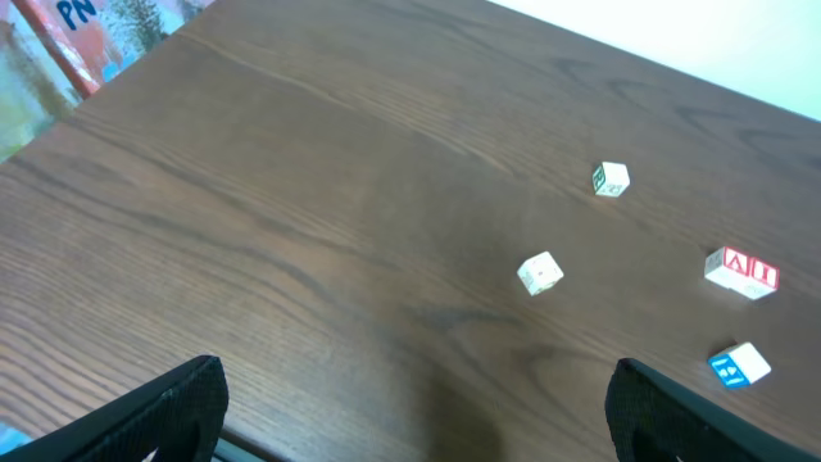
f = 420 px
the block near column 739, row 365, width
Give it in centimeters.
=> 4.3 centimetres
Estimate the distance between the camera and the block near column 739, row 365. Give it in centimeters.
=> 39.6 centimetres
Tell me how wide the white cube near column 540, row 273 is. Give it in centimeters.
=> 4.0 centimetres
